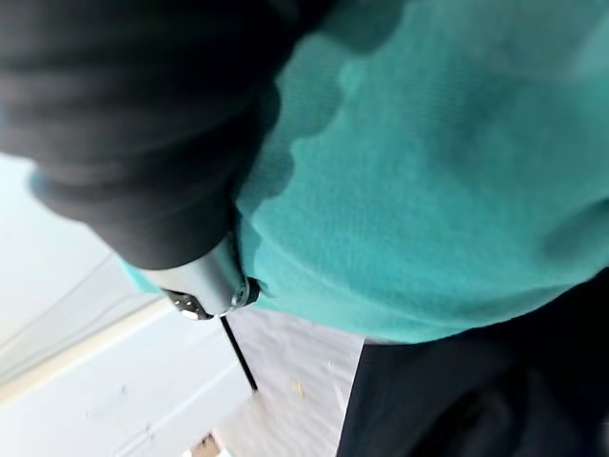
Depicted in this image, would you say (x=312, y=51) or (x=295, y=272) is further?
(x=295, y=272)

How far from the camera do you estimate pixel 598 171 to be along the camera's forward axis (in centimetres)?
7.9

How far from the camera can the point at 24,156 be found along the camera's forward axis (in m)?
0.067

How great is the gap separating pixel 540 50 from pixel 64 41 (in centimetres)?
9.4

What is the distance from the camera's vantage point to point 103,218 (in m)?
0.080

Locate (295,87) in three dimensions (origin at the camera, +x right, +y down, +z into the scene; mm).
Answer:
(0, -36, 67)

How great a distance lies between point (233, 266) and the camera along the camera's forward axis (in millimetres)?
110

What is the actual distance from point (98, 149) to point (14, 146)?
0.021 metres

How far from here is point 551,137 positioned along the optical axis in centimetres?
7.8

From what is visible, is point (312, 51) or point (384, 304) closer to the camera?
point (312, 51)

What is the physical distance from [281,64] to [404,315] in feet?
0.268

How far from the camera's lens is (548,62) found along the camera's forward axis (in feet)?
0.212

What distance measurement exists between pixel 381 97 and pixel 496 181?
5.0 cm

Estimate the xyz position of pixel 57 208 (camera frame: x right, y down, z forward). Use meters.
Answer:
(-0.065, -0.009, 0.077)

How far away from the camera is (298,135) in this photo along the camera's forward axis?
0.073m

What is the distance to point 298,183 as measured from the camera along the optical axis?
0.262ft
